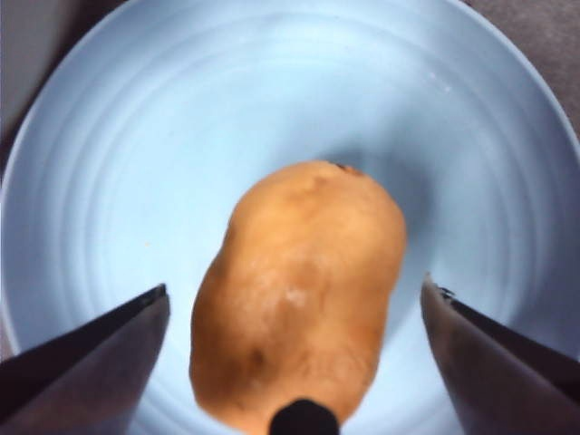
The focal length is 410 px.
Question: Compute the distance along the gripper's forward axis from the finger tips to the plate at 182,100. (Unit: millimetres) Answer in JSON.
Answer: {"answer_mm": 43}

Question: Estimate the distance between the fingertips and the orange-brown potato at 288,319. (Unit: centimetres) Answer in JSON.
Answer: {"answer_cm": 3.2}

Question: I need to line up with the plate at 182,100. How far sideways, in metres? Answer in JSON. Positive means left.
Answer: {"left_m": 0.042}

